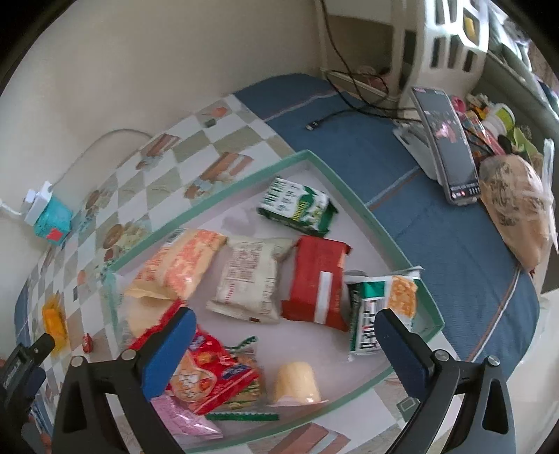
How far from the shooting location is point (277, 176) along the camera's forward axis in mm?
238

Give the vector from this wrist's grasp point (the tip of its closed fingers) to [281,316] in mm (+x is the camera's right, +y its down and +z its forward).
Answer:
(-2, 27, 56)

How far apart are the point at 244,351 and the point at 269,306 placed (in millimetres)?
47

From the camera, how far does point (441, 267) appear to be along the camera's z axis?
18.4 cm

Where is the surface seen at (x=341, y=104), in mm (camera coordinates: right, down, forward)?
(102, -251, 310)

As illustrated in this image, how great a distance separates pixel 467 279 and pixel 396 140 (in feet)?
0.709

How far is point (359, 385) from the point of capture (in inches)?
5.99

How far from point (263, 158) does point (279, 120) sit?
3.71 inches

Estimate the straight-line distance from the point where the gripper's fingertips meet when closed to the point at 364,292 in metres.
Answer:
0.060

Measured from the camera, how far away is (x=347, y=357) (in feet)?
0.539

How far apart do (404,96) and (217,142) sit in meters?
0.310

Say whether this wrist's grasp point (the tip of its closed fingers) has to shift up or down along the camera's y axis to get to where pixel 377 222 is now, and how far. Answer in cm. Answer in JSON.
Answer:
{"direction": "up", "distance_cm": 5.8}

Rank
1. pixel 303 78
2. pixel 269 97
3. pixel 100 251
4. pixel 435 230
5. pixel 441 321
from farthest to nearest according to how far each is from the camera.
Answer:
pixel 303 78
pixel 269 97
pixel 100 251
pixel 435 230
pixel 441 321

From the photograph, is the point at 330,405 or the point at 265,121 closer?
the point at 330,405

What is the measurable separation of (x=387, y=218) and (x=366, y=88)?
0.315 metres

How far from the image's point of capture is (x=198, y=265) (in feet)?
0.600

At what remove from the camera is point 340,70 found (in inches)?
15.25

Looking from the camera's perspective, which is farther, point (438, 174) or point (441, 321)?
point (438, 174)

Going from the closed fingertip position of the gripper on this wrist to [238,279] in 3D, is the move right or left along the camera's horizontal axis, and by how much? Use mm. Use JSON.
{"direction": "left", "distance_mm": 41}

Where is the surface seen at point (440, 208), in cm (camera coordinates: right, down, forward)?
(19.2, -4.7, 21.0)

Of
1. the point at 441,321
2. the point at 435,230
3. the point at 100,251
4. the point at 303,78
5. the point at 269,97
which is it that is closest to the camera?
the point at 441,321

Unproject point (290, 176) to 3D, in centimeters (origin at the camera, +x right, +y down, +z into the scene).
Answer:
(0.9, -8.3, 24.4)

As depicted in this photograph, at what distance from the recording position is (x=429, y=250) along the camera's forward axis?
19.3 centimetres

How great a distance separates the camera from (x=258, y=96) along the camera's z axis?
352mm

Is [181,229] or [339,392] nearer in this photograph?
[339,392]

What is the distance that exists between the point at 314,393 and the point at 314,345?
4.8 cm

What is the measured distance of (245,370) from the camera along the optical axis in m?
0.143
